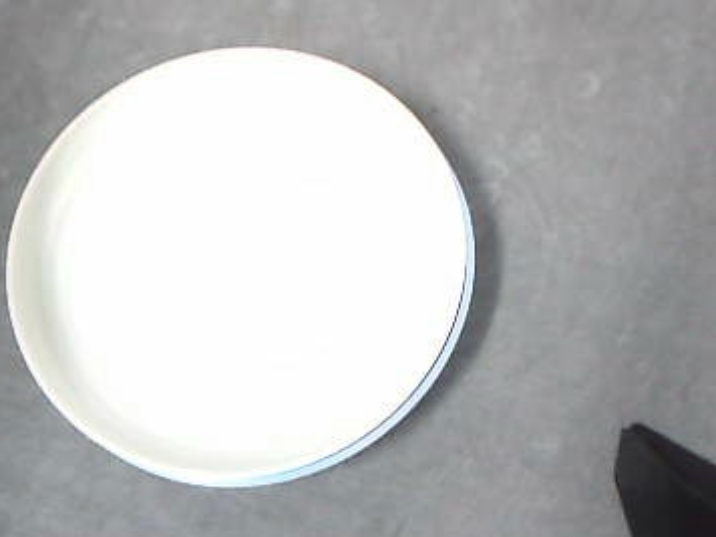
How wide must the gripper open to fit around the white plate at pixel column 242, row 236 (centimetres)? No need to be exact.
20
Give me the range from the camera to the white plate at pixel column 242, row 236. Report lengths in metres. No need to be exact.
0.43
